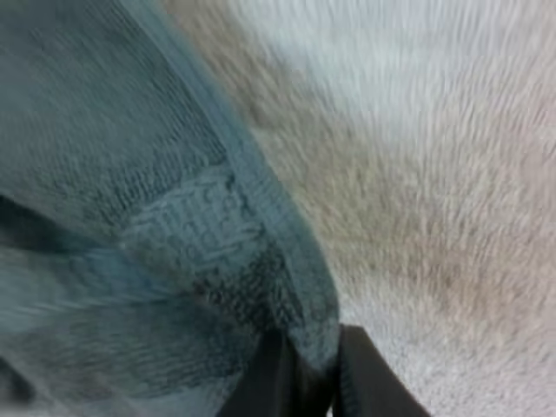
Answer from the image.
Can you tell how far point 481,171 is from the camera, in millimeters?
185 mm
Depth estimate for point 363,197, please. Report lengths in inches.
7.6 in
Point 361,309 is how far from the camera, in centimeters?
20.5 cm
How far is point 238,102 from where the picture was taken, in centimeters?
19.1 cm
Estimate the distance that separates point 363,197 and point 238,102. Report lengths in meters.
0.057 m
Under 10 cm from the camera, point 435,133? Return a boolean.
false
